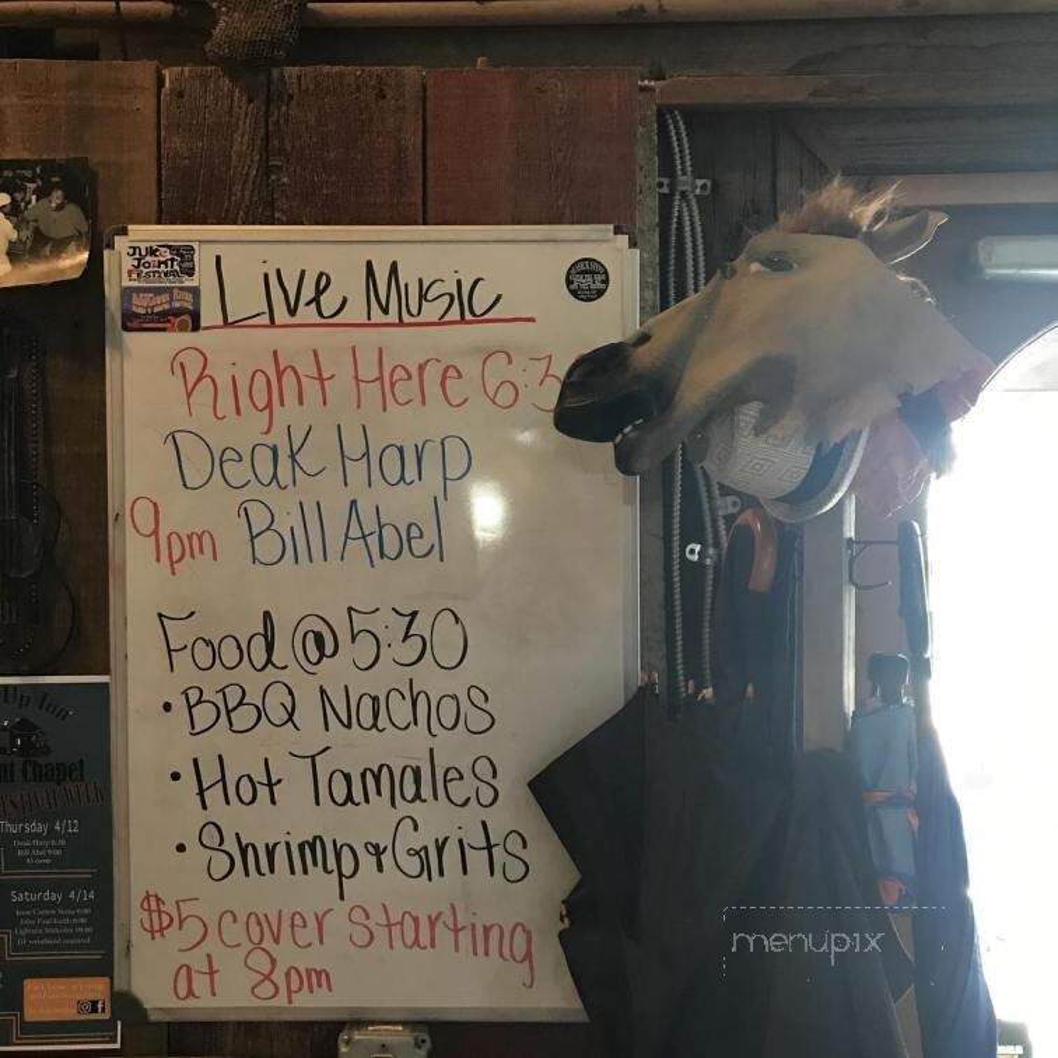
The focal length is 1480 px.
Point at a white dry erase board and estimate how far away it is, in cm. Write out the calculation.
Location: (354, 613)
Edges: (337, 1011), (377, 233)
Apparent span = √((377 − 337)² + (1011 − 233)²) = 779 px
Actual span ≈ 90.3 cm
Distance from the camera = focal length × actual span / apparent span = 1480 × 90.3 / 779 = 171.6 cm
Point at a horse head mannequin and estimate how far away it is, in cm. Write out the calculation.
Location: (777, 339)
Edges: (559, 427), (945, 217)
Apparent span = √((945 − 559)² + (427 − 217)²) = 439 px
Actual span ≈ 42.7 cm
Distance from the camera = focal length × actual span / apparent span = 1480 × 42.7 / 439 = 144.0 cm
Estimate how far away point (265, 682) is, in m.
1.722
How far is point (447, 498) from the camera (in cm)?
172.1
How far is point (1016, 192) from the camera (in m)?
1.731
